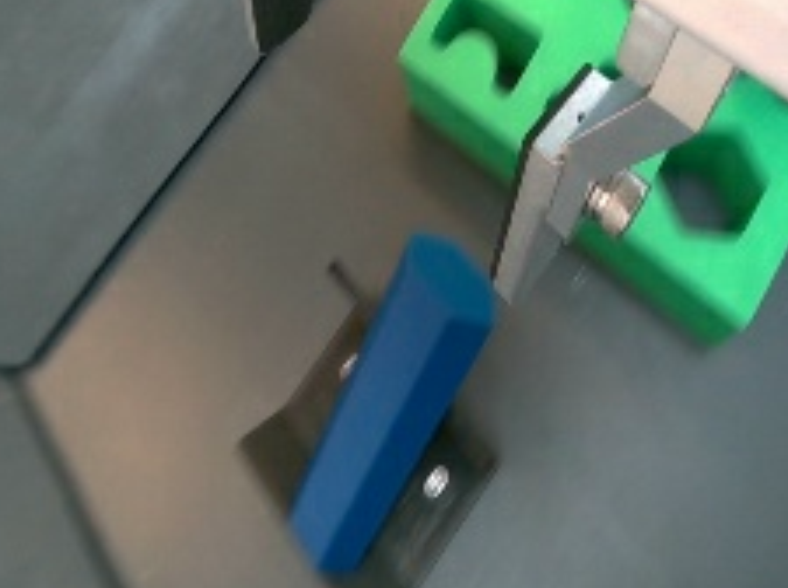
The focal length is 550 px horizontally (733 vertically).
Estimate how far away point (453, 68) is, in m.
0.347
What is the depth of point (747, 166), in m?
0.298
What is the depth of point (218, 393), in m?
0.386
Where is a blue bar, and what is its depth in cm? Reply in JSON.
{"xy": [439, 309], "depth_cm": 23.3}
